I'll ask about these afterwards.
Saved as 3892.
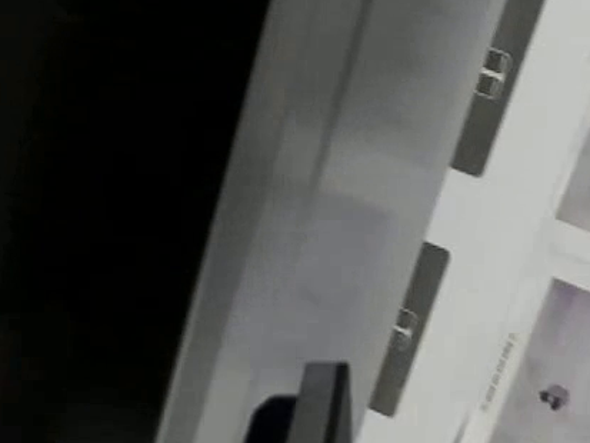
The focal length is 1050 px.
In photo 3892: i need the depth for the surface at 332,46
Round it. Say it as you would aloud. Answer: thirty-one centimetres
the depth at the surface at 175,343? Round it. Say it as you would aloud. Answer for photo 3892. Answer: thirty centimetres
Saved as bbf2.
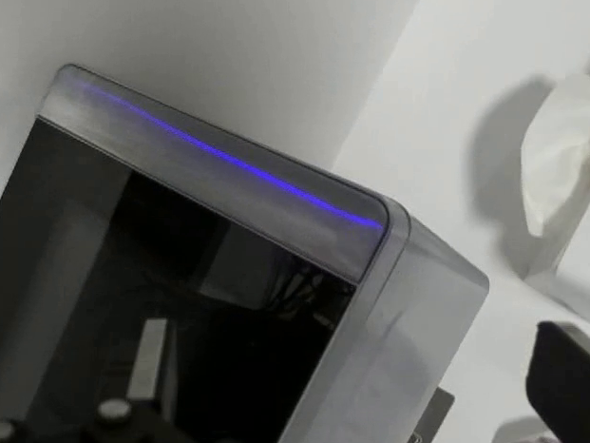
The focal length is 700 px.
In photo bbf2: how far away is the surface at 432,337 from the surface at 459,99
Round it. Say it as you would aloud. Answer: thirty-seven centimetres
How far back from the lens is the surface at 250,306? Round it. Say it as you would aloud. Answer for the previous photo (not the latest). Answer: thirty-two centimetres
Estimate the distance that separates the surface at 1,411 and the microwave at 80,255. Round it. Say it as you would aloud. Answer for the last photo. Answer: eleven centimetres
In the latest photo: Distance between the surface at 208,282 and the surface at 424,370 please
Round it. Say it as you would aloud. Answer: twenty-one centimetres
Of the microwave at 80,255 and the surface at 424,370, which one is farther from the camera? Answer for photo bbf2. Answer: the surface at 424,370
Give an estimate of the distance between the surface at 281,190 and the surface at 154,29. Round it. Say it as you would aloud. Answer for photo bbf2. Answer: twenty-one centimetres
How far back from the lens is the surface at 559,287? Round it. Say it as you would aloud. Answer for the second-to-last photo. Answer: seventy-three centimetres
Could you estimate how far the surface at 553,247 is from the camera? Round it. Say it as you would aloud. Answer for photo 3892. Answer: seventy-two centimetres
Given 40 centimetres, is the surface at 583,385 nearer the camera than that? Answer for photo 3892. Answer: no
